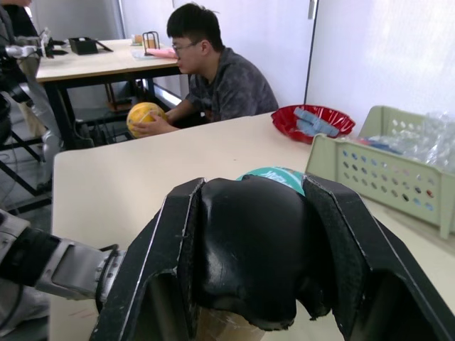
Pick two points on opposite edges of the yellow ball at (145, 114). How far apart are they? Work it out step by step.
True size ≈ 17.4 cm
Opposite edges: (127, 126), (158, 107)
Apparent size = √((158 - 127)² + (126 - 107)²) = 36 px
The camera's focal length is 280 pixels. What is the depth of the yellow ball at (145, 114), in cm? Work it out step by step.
Depth = focal length × true size / apparent size = 280 × 17.4 / 36 = 135.3 cm
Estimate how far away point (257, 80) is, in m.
1.199
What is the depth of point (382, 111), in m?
0.716
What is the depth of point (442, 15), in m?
0.660
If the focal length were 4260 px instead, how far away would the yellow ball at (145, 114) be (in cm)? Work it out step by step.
Depth = focal length × true size / apparent size = 4260 × 17.4 / 36 = 2059.0 cm
